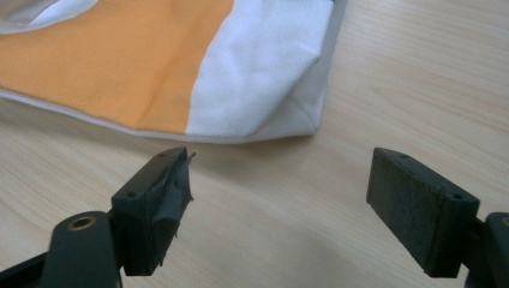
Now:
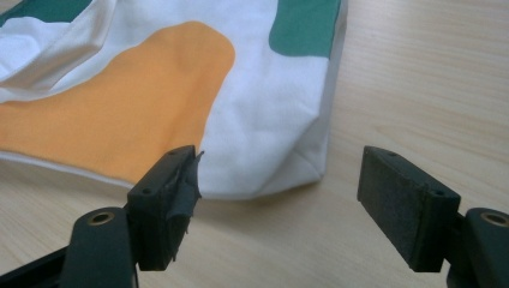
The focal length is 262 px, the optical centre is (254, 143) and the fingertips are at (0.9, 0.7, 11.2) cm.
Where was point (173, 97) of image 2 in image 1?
[167, 42]
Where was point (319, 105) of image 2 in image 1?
[321, 45]
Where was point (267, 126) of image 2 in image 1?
[264, 67]
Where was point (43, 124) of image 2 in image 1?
[23, 60]
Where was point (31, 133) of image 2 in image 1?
[9, 68]
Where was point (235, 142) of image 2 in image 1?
[231, 83]
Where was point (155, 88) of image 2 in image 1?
[148, 31]
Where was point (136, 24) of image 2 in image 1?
out of view
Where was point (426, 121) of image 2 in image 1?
[423, 86]
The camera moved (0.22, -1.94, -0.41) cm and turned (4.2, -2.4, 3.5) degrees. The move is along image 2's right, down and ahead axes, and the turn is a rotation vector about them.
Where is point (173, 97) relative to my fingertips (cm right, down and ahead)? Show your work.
Match in image 1: (167, 42)
Lens distortion: small
With the camera's turn undone = (167, 42) rotated by (-4.2, 2.4, -3.5) degrees = (176, 70)
Disparity in y = 70 - 97 = -27 px
Pixels from centre = 70 - 143 = -73 px
Depth = (focal length · move down - pixels from centre · move ahead) / disparity = (262 · (-1.94) - (-73) · (-0.41)) / (-27) = (-508.28 - 29.93) / (-27) = -538.21 / (-27) = 19.9 cm
Right of the camera = (x - centre x) · depth / focal length = (173 - 254) · 19.9 / 262 = -6.2 cm
Down from the camera = (y - centre y) · depth / focal length = (97 - 143) · 19.9 / 262 = -3.5 cm
From the fingertips = (right, down, depth) - fingertips = (-6.2, -3.5, 19.9) - (0.9, 0.7, 11.2) = (-7.1, -4.2, 8.7) cm
Between the fingers? no
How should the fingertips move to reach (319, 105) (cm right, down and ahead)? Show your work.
Match in image 1: (321, 45)
Lens distortion: small
With the camera's turn undone = (321, 45) rotated by (-4.2, 2.4, -3.5) degrees = (326, 61)
Disparity in y = 61 - 105 = -44 px
Pixels from centre = 61 - 143 = -82 px
Depth = (focal length · move down - pixels from centre · move ahead) / disparity = (262 · (-1.94) - (-82) · (-0.41)) / (-44) = (-508.28 - 33.62) / (-44) = -541.9 / (-44) = 12.3 cm
Right of the camera = (x - centre x) · depth / focal length = (319 - 254) · 12.3 / 262 = 3.1 cm
Down from the camera = (y - centre y) · depth / focal length = (105 - 143) · 12.3 / 262 = -1.8 cm
From the fingertips = (right, down, depth) - fingertips = (3.1, -1.8, 12.3) - (0.9, 0.7, 11.2) = (2.2, -2.5, 1.1) cm
Between the fingers? no
